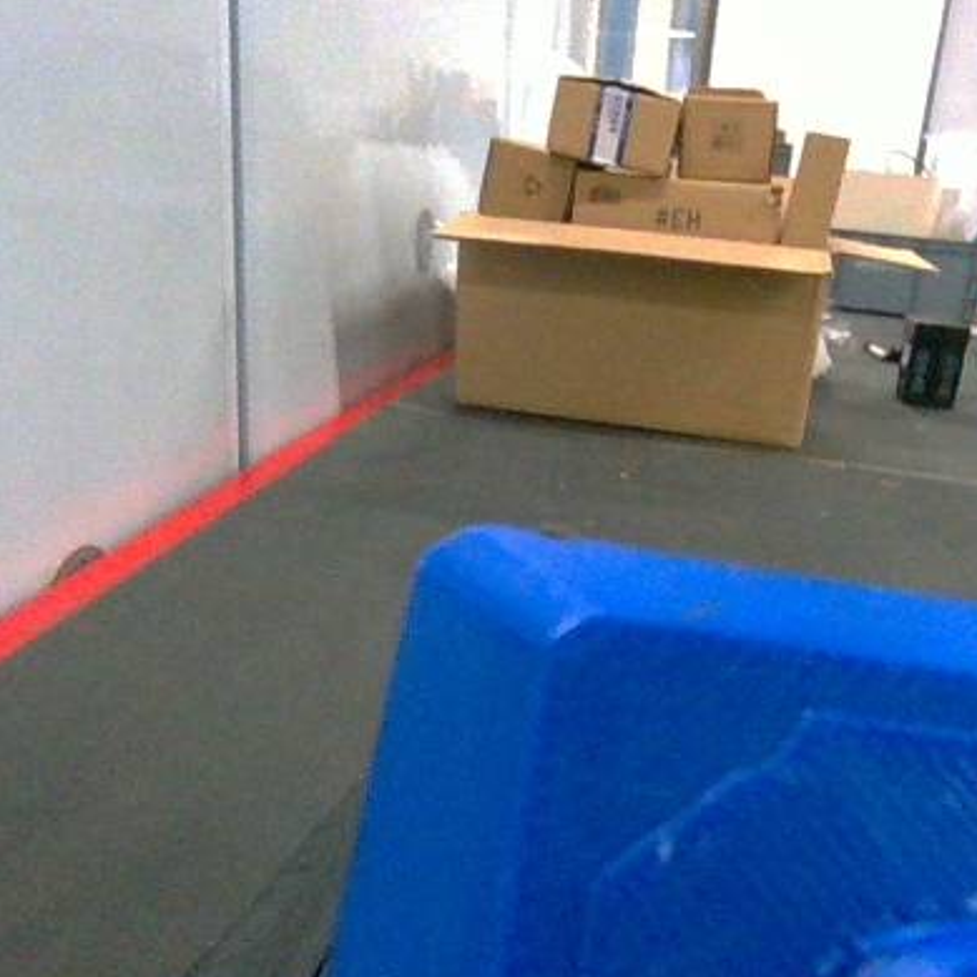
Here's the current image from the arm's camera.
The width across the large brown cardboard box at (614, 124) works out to 9.6 centimeters.
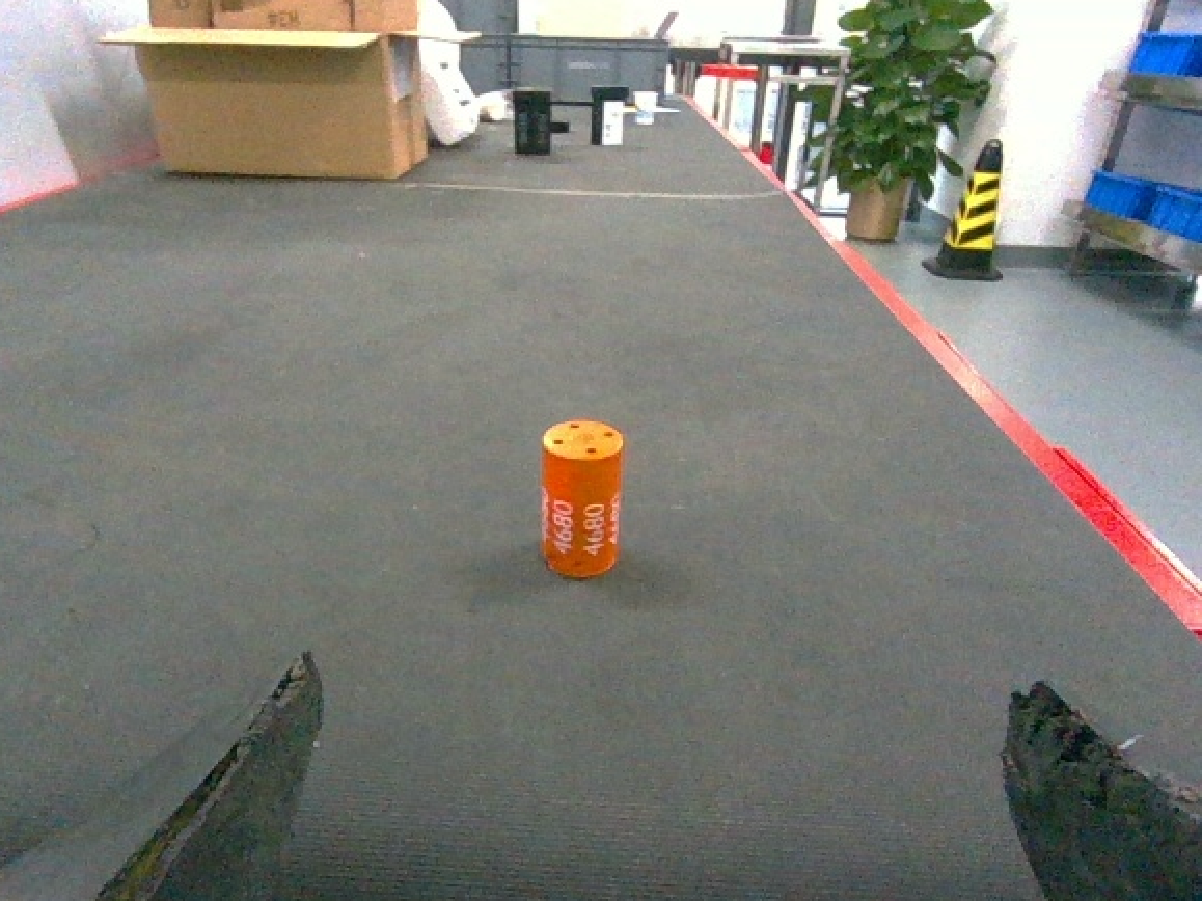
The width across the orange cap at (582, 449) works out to 4.4 centimeters.
